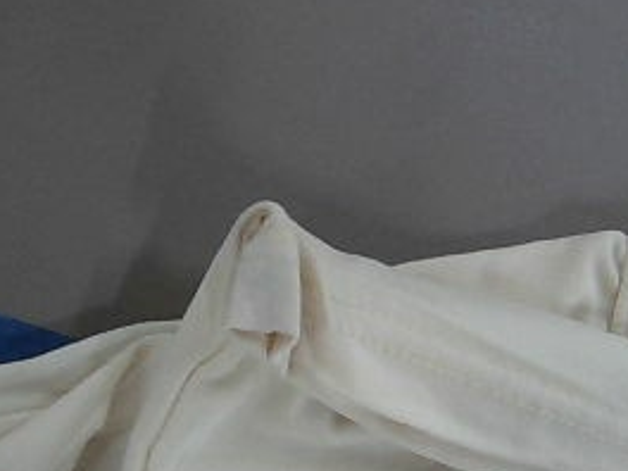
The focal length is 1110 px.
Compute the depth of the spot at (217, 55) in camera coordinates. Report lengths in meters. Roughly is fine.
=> 0.26 m
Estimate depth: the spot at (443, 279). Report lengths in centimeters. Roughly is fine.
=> 28 cm
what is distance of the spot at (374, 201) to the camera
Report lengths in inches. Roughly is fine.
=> 11 in
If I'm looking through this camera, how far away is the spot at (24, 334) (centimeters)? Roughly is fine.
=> 25 cm
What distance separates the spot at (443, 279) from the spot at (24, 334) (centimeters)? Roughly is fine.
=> 10 cm
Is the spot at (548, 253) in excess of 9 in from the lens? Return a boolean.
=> true
